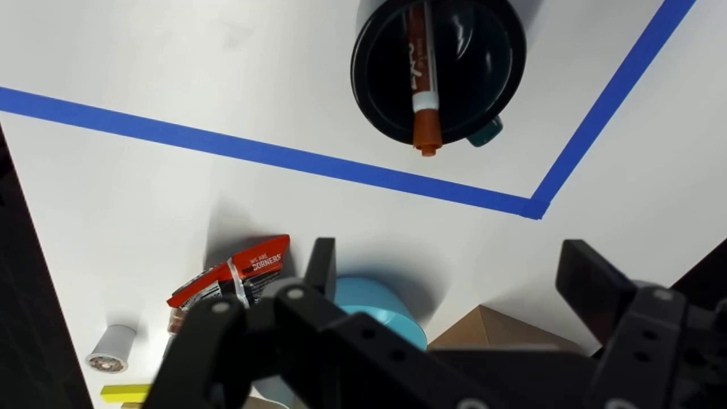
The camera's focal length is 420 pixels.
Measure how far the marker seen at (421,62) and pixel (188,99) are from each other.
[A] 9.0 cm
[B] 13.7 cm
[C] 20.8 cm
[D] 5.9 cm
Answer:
C
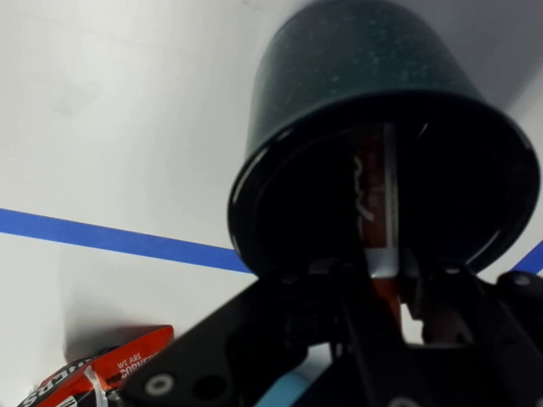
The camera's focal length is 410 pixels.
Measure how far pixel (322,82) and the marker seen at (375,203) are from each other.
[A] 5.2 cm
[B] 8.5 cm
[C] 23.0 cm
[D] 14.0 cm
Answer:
A
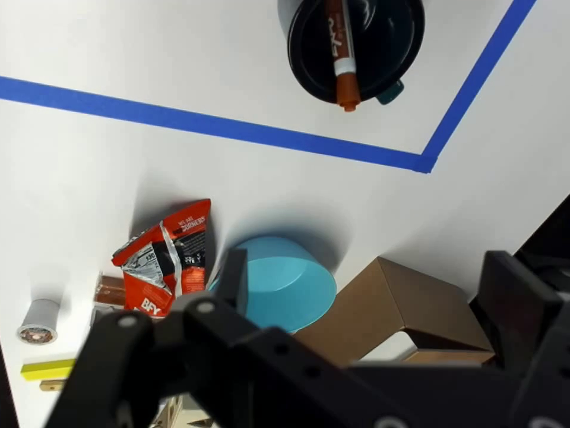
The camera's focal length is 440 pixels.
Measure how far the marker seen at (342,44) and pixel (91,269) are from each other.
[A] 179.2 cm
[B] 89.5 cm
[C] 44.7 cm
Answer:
C
